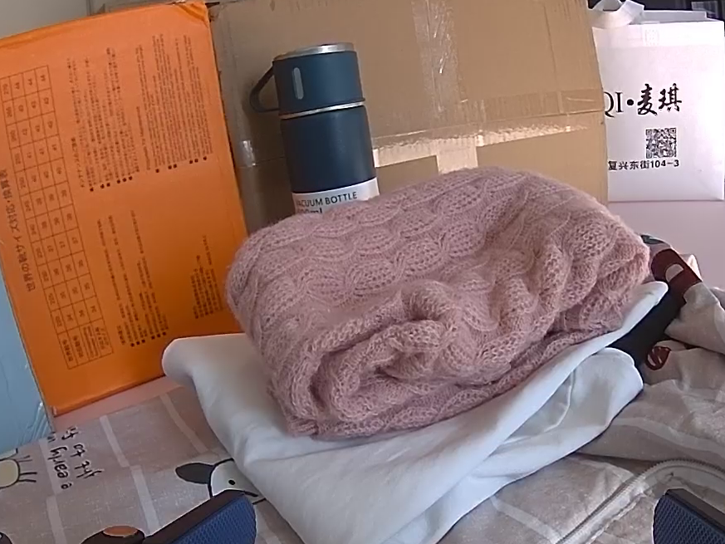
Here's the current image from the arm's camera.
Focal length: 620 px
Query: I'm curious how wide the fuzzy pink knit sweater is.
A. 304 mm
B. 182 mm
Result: B.
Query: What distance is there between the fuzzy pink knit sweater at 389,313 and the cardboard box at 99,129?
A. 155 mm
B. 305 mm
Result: B.
